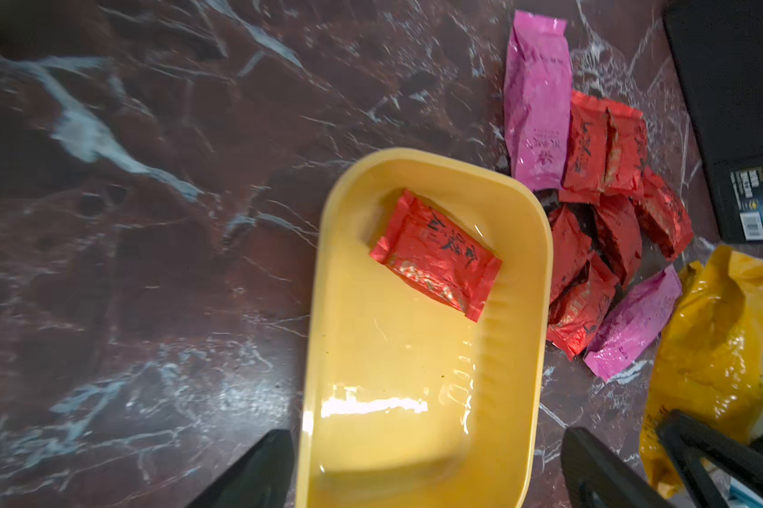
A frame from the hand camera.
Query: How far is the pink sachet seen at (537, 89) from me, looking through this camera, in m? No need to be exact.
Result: Maybe 0.25 metres.
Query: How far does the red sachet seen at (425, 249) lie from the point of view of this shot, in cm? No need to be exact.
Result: Close to 22 centimetres.
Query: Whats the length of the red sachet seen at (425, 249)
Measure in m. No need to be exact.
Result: About 0.10 metres, I think.
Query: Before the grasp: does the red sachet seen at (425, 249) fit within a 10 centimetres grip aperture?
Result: yes
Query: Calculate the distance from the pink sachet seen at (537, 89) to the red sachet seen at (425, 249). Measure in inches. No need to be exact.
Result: 6 inches or so.
